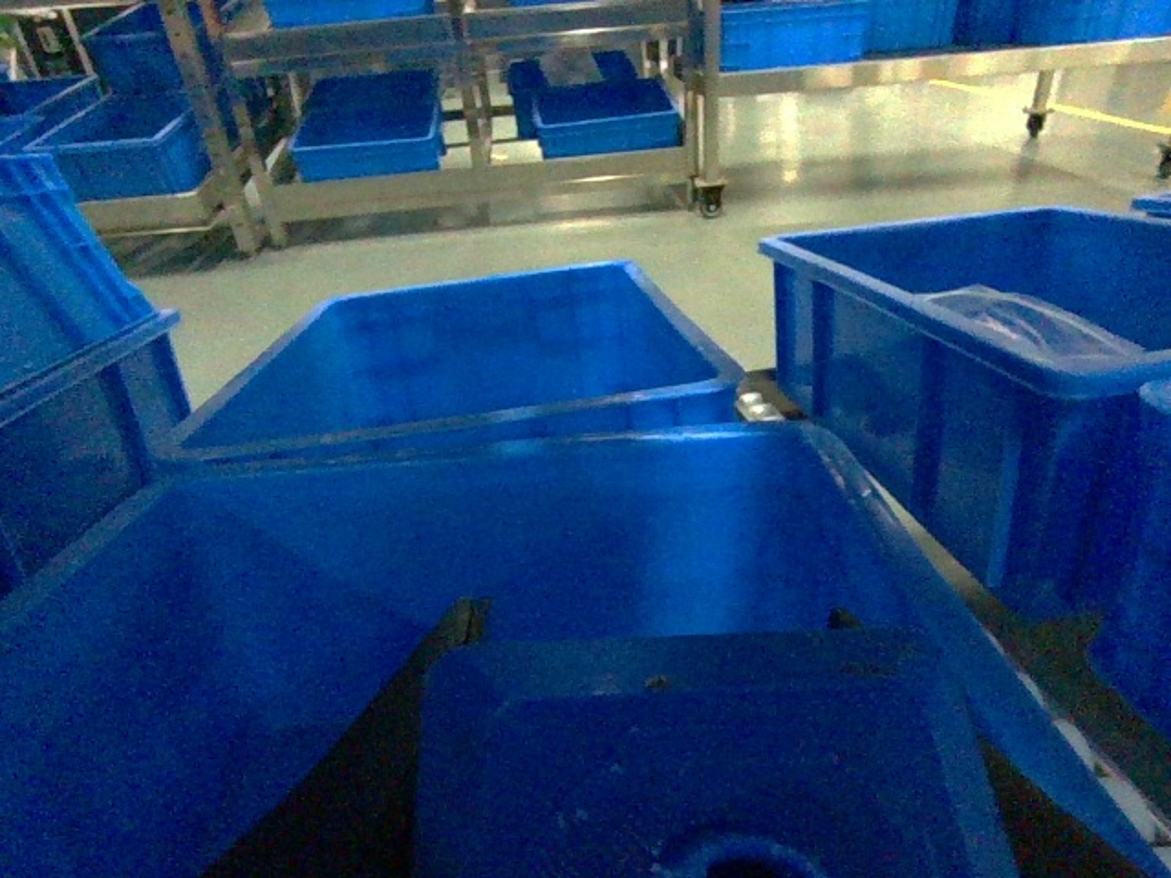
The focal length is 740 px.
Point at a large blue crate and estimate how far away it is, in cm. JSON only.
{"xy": [562, 352], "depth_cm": 78.7}
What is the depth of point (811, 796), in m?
0.060
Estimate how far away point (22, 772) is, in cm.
27.0
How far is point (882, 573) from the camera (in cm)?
25.6
